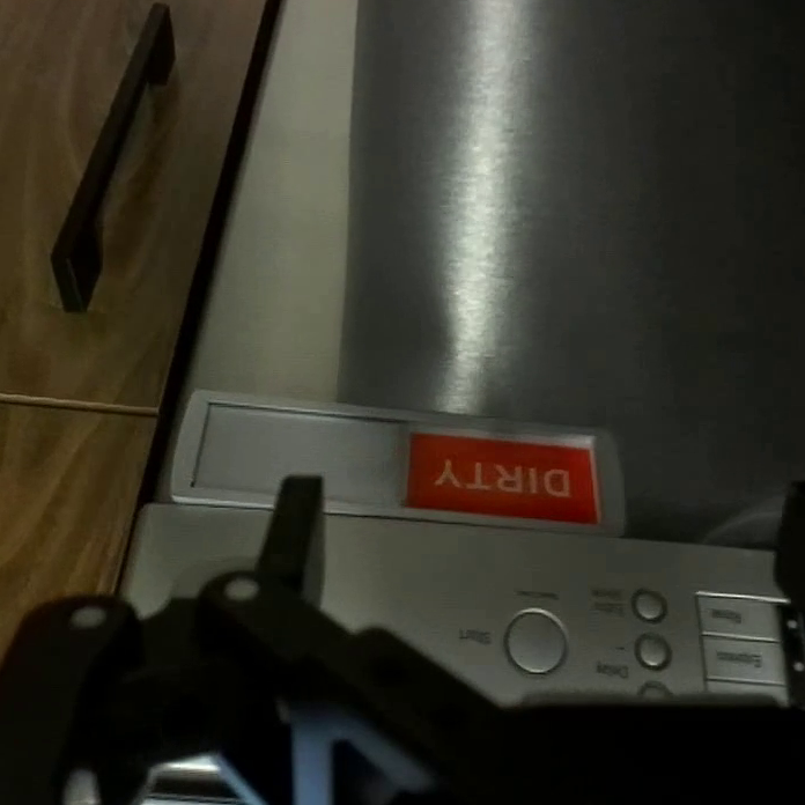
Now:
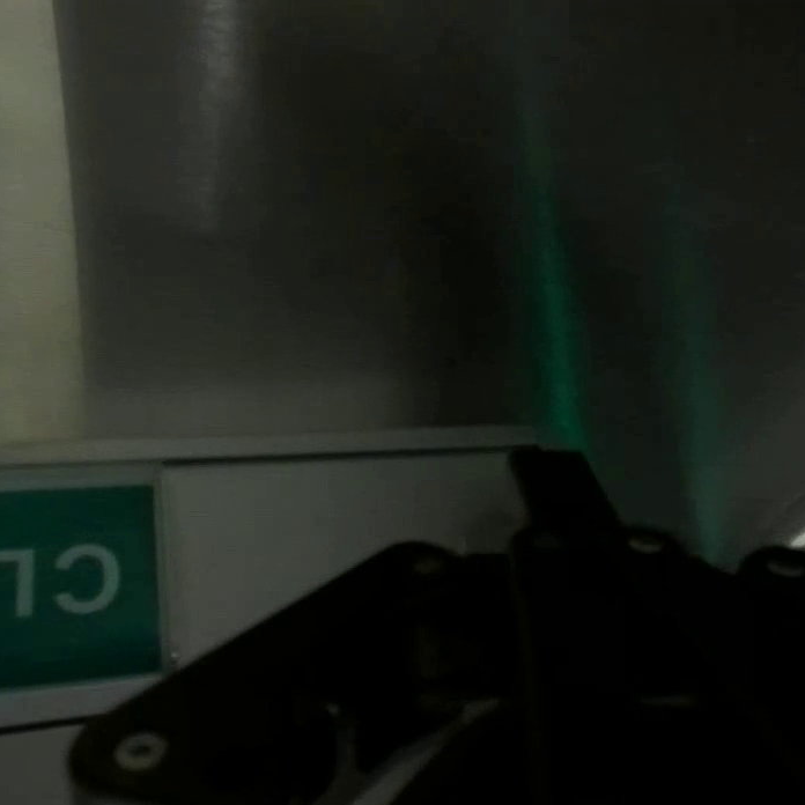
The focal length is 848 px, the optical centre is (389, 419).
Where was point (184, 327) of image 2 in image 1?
[419, 361]
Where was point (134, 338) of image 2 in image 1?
[396, 364]
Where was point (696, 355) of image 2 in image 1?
[710, 403]
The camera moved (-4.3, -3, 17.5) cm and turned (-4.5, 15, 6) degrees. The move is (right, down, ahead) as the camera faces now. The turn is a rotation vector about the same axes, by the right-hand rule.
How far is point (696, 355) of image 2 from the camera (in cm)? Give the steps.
In image 1: (710, 403)
Lens distortion: small
Without the rotation = (710, 403) rotated by (4.5, -15, -6) degrees = (469, 318)
Disparity in x = 469 − 696 = -227 px
Pixels from centre = 469 − 389 = 80 px
Depth = (focal length × move right − pixels from centre × move ahead) / disparity = (848 × (-4.3) − 80 × 17.5) / (-227) = (-3646.4 − 1400) / (-227) = -5046.4 / (-227) = 22.2 cm
